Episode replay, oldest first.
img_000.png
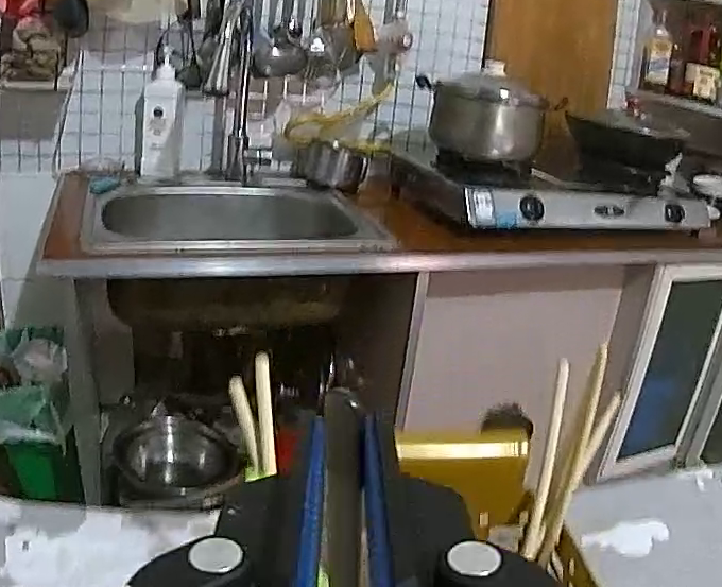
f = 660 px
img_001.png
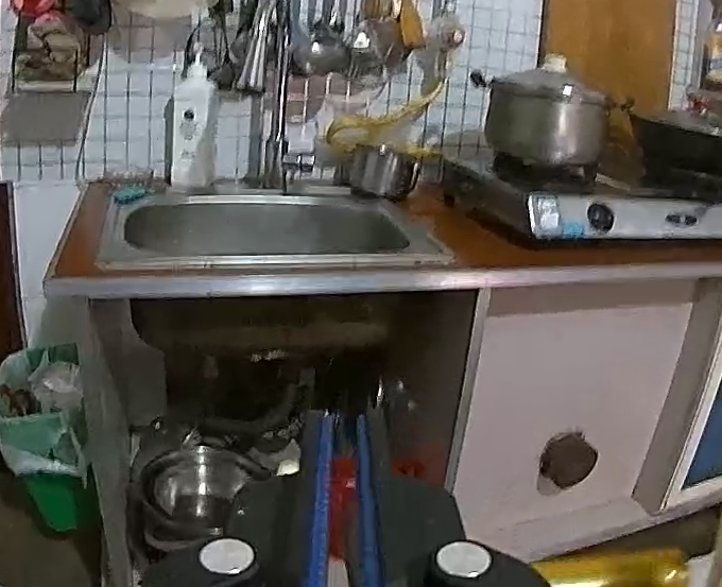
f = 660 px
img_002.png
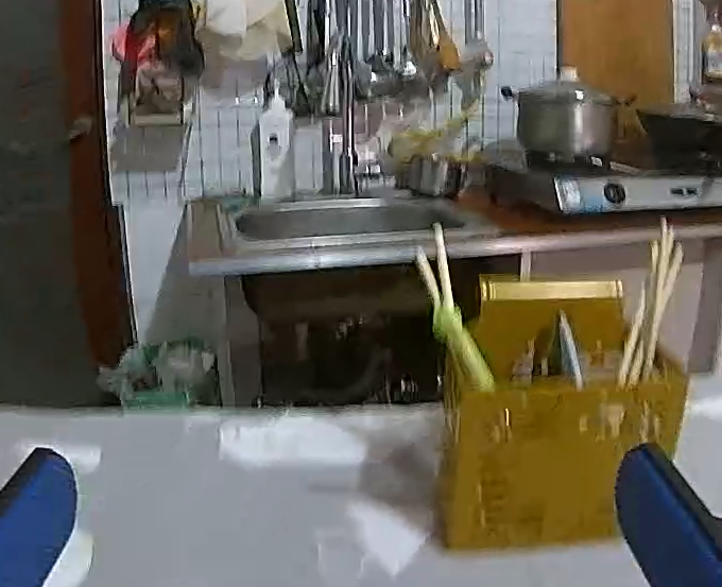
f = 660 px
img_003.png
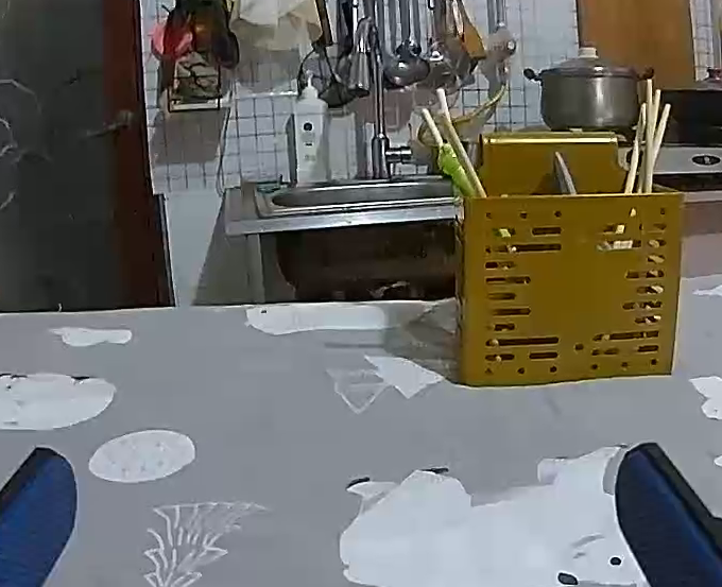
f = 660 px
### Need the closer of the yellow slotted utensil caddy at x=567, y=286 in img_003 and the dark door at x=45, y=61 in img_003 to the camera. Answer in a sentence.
I'd say the yellow slotted utensil caddy.

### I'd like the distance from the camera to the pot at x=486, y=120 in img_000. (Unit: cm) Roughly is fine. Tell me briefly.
125cm.

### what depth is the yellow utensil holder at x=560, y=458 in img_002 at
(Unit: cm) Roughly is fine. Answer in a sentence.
I'd say 39cm.

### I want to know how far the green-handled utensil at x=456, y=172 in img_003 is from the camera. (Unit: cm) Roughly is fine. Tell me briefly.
Estimated at 44cm.

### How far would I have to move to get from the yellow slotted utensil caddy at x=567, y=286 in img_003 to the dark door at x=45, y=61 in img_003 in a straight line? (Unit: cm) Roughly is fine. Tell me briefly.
Around 158cm, point to point.

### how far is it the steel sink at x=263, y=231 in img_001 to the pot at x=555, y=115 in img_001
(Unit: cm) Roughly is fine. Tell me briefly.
Around 55cm, point to point.

